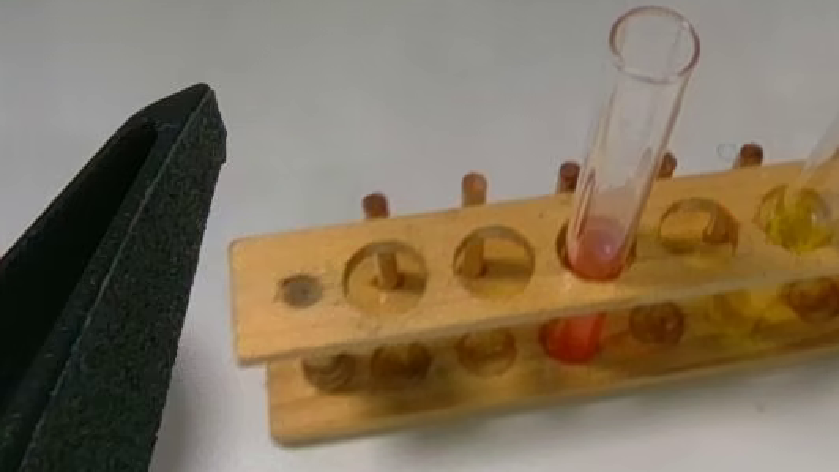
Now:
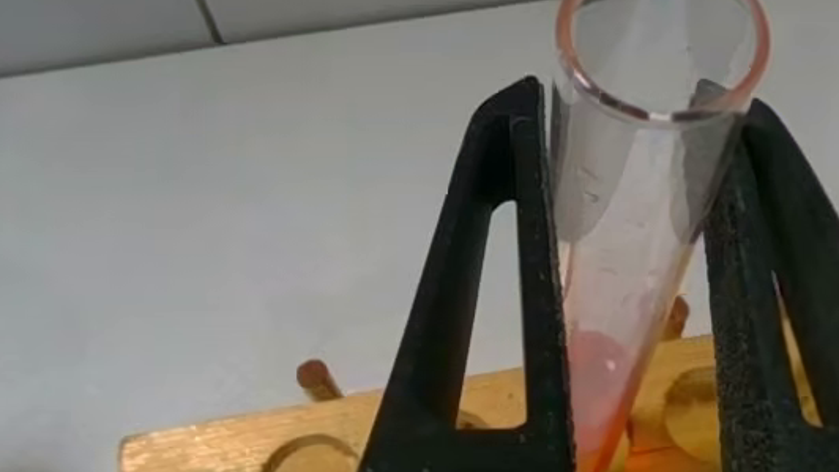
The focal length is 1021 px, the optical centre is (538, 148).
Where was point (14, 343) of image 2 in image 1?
hidden
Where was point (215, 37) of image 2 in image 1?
out of view
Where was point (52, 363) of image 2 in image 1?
hidden
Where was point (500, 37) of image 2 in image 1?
out of view
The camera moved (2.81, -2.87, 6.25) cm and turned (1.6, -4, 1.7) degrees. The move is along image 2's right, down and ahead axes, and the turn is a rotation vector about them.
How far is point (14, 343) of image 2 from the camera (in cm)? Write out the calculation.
Match in image 1: hidden, so can't triangulate
Depth by eye ≈ 33.5 cm
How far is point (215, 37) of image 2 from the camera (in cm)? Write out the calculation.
Match in image 1: out of view, so can't triangulate
Depth by eye ≈ 40.4 cm
